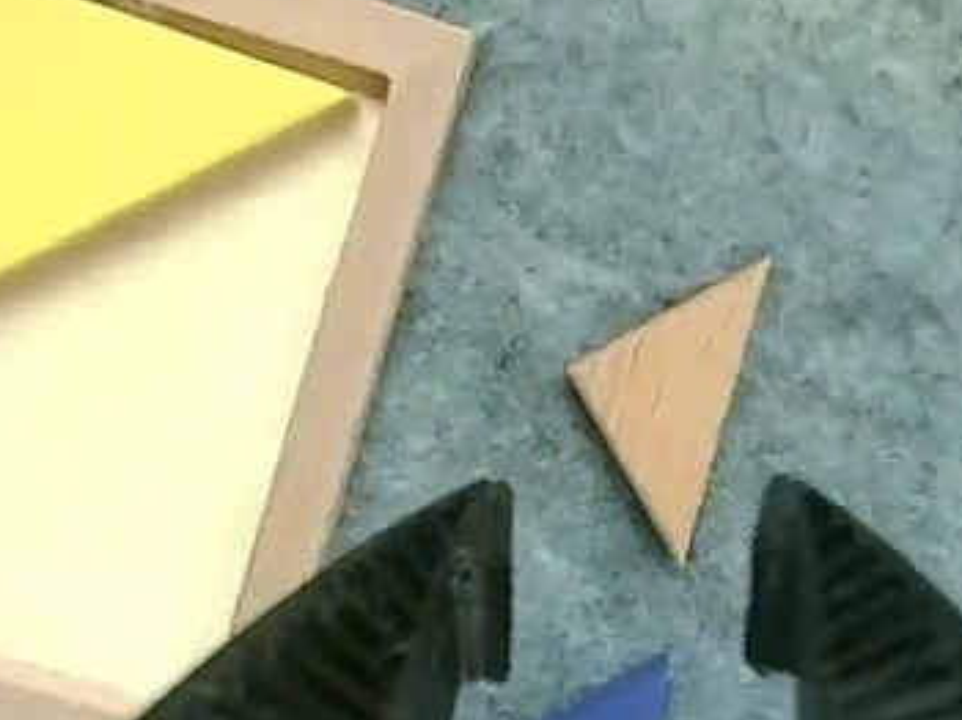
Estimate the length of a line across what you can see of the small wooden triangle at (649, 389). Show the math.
True span ≈ 2.4 cm
Opposite edges: (570, 367), (729, 412)
Span in pixels = √((729 - 570)² + (412 - 367)²) = 165 px
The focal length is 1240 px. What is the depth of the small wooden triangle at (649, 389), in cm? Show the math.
Distance = focal length × true span / span in pixels = 1240 × 2.4 / 165 = 18.0 cm
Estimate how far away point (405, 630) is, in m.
0.10
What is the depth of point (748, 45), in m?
0.19
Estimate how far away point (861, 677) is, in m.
0.10
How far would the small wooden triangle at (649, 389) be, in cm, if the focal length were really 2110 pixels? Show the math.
Distance = focal length × true span / span in pixels = 2110 × 2.4 / 165 = 30.7 cm
